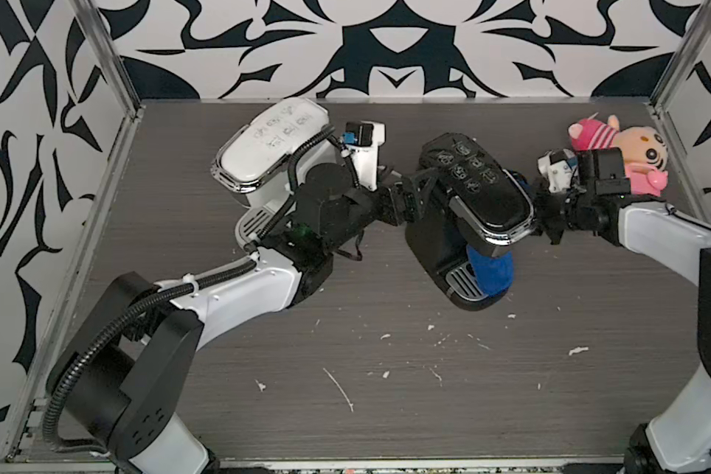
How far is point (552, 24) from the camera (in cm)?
112.4
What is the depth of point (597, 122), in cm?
111.8
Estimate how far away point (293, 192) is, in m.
0.66
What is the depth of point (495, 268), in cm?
94.7
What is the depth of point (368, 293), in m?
0.94
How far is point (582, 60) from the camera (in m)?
1.20
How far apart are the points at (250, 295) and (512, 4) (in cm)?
79.5
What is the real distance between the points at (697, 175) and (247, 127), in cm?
91.7
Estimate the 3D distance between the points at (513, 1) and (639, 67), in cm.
33.2
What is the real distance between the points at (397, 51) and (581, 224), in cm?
53.6
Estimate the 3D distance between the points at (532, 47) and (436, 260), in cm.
51.0
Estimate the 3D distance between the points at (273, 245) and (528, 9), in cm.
71.8
